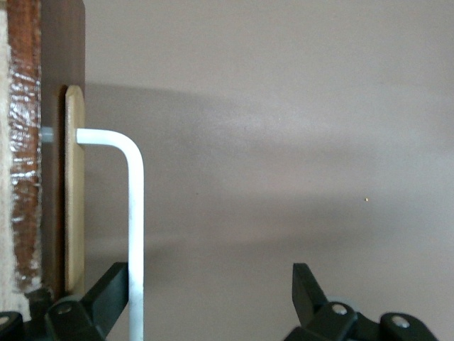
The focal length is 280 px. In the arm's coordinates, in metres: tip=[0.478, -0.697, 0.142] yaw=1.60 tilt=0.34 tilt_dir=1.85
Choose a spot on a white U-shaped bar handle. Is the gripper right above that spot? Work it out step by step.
White U-shaped bar handle: at (86, 136)
Spot straight below the gripper: (177, 229)
Gap right in the image ≈ -0.064 m
Gap up in the image ≈ 0.080 m
Image right, in the arm's axes = (cos(yaw), sin(yaw)) = (cos(1.60), sin(1.60)) = (-0.029, 1.000)
Image up, in the arm's axes = (-sin(yaw), cos(yaw)) = (-1.000, -0.029)
Move = gap right × image right + gap up × image up = -0.064 × (-0.029, 1.000) + 0.080 × (-1.000, -0.029) = (-0.078, -0.066) m
Target = tip + move = (0.478, -0.697) + (-0.078, -0.066) = (0.400, -0.763) m
Length of the move = √((-0.078)² + (-0.066)²) = 0.102 m
Lined up (within 0.02 m)? 0.102 ≥ 0.02, so no
